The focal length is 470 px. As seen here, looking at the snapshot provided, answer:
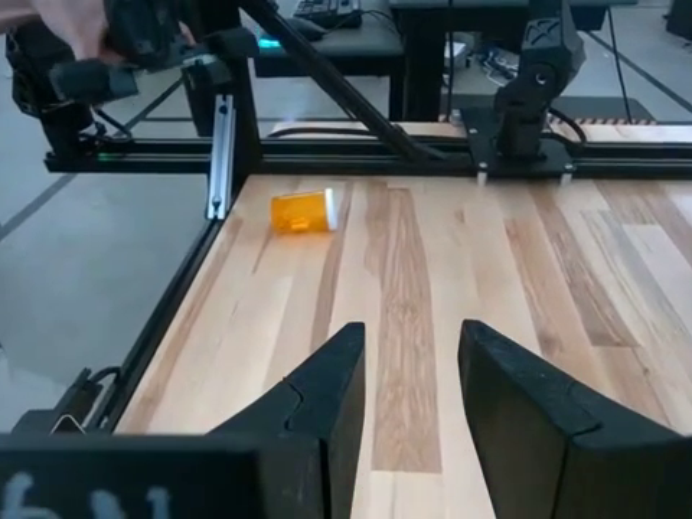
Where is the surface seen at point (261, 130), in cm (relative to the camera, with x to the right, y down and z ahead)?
(-12.4, -19.1, 69.6)

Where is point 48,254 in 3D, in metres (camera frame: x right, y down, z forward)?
(-1.210, -0.021, 1.944)

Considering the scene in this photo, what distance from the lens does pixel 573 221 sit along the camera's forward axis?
20.44 inches

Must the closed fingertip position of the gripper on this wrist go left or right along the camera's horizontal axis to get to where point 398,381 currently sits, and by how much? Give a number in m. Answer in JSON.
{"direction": "right", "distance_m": 0.025}

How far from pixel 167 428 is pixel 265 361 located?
0.282ft

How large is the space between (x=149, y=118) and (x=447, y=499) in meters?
3.20

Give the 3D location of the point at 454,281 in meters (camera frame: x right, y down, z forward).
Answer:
(0.106, 0.022, 0.448)

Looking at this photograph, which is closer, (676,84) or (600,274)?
(600,274)

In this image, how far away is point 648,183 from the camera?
577 millimetres

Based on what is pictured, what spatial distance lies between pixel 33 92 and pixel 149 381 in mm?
435

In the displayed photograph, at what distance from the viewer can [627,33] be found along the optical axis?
4063 millimetres

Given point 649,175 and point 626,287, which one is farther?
point 649,175

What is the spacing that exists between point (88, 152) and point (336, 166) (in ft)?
1.13

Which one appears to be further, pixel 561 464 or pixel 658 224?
pixel 658 224

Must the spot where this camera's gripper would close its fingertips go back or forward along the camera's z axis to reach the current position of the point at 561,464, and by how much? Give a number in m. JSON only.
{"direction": "back", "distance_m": 0.051}

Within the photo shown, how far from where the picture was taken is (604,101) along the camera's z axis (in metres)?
2.92

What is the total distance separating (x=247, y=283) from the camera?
1.513 feet

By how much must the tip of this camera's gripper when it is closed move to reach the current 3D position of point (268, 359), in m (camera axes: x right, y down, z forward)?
(-0.078, 0.063, 0.274)

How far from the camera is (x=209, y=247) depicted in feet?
1.68

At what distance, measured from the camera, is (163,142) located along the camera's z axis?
2.246 feet

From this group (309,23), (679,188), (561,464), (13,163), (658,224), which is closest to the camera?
(561,464)

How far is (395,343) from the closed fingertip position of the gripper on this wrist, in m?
0.29

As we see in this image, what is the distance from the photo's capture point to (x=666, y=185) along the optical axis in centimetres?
57.2

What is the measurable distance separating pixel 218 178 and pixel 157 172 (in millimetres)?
145

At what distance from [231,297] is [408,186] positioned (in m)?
0.27

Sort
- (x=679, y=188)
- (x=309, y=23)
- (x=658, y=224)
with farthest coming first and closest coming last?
(x=309, y=23) > (x=679, y=188) > (x=658, y=224)

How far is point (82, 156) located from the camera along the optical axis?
0.65 metres
